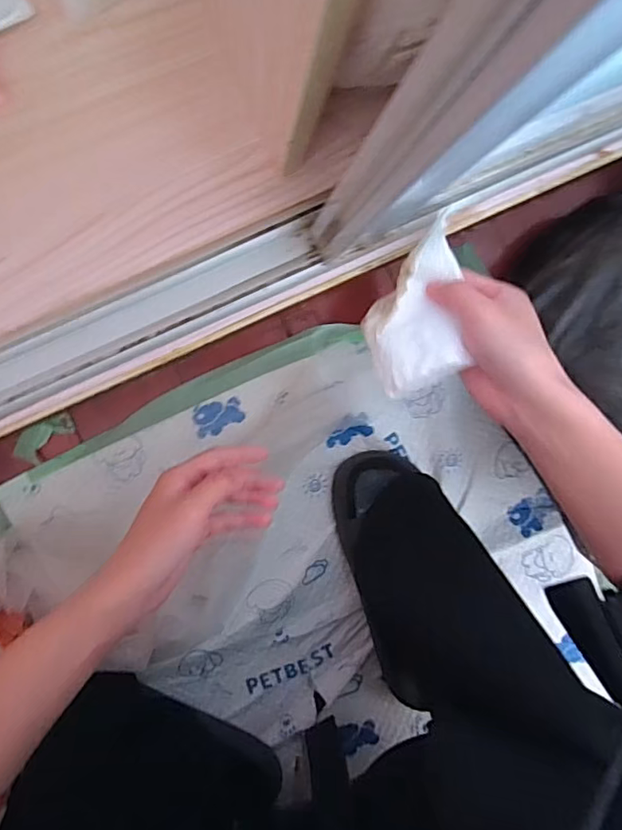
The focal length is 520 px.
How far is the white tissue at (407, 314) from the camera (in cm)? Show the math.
Edges: (437, 213), (470, 363)
Physical size ≈ 11.0 cm
Apparent size = √((470 - 437)² + (363 - 213)²) = 154 px
Distance = focal length × physical size / apparent size = 520 × 11.0 / 154 = 37.1 cm
